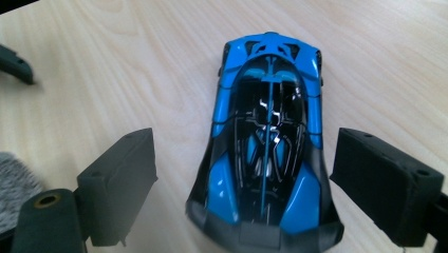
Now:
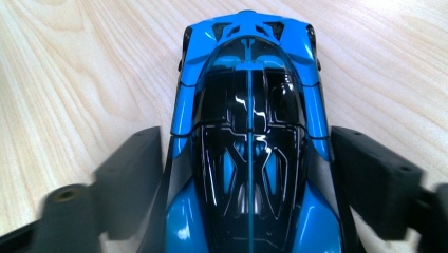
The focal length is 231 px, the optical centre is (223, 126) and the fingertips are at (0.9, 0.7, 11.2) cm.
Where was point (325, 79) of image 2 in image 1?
[327, 90]
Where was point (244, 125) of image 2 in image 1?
[265, 120]
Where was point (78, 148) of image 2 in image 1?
[137, 127]
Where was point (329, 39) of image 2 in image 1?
[333, 59]
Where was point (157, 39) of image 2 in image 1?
[197, 47]
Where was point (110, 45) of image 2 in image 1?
[159, 49]
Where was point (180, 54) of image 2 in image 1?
[217, 62]
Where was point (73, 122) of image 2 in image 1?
[132, 108]
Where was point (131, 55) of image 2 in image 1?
[176, 59]
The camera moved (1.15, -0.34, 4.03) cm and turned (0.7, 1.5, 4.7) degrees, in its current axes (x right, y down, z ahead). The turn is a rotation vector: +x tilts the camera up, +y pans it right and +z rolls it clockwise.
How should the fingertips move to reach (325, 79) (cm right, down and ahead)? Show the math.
Same point in image 1: (327, 90)
Lens distortion: small
Without the rotation = (327, 90) rotated by (-0.7, -1.5, -4.7) degrees = (316, 85)
Disparity in x = 316 - 325 = -9 px, too small to triangulate
Depth ≈ 12.9 cm
Right of the camera = (x - centre x) · depth / focal length = (325 - 223) · 12.9 / 231 = 5.7 cm
Down from the camera = (y - centre y) · depth / focal length = (79 - 126) · 12.9 / 231 = -2.6 cm
Offset = (right, down, depth) - fingertips = (5.7, -2.6, 12.9) - (0.9, 0.7, 11.2) = (4.8, -3.3, 1.7) cm
Is that point where the fingertips would close? no
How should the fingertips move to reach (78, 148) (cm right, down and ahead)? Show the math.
Same point in image 1: (137, 127)
Lens distortion: small
Without the rotation = (137, 127) rotated by (-0.7, -1.5, -4.7) degrees = (131, 137)
Disparity in x = 131 - 78 = 53 px
Pixels from centre = 131 - 223 = -92 px
Depth = (focal length · move right - pixels from centre · move ahead) / disparity = (231 · 1.15 - (-92) · 4.03) / 53 = (265.65 - (-370.76)) / 53 = 636.41 / 53 = 12.0 cm
Right of the camera = (x - centre x) · depth / focal length = (78 - 223) · 12.0 / 231 = -7.5 cm
Down from the camera = (y - centre y) · depth / focal length = (148 - 126) · 12.0 / 231 = 1.1 cm
Offset = (right, down, depth) - fingertips = (-7.5, 1.1, 12.0) - (0.9, 0.7, 11.2) = (-8.4, 0.4, 0.8) cm
Is that point where the fingertips would close? no
